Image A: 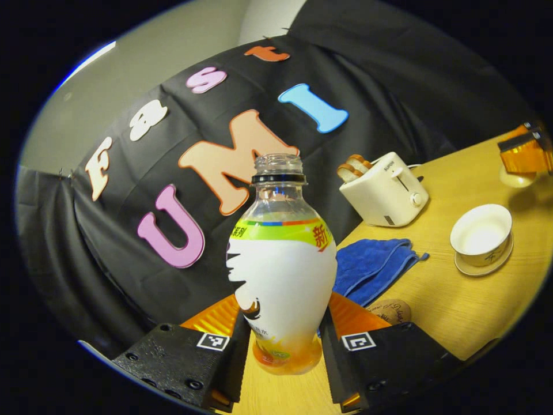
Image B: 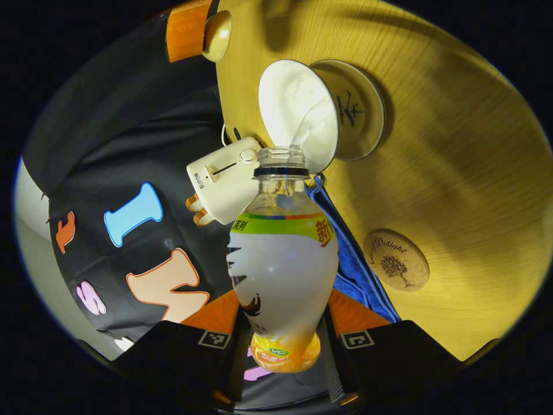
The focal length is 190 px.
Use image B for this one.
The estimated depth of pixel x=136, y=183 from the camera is 62.1 cm.
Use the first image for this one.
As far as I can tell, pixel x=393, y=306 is 18.7 cm from the camera.
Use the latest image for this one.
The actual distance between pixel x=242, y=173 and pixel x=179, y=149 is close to 52.6 cm.
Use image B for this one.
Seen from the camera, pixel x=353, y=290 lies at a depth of 29.5 cm.
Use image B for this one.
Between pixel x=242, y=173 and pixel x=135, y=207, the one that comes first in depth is pixel x=242, y=173.
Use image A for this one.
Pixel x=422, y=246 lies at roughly 26.6 cm from the camera.
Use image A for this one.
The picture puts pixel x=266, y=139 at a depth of 67.9 cm.
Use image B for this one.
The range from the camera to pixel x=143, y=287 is 49.0 cm.
